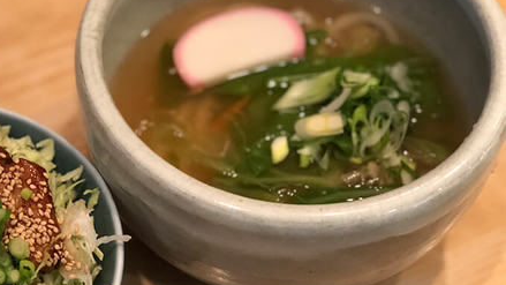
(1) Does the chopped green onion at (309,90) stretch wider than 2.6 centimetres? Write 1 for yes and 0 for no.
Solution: 0
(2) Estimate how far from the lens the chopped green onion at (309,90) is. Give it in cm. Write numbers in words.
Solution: forty-six centimetres
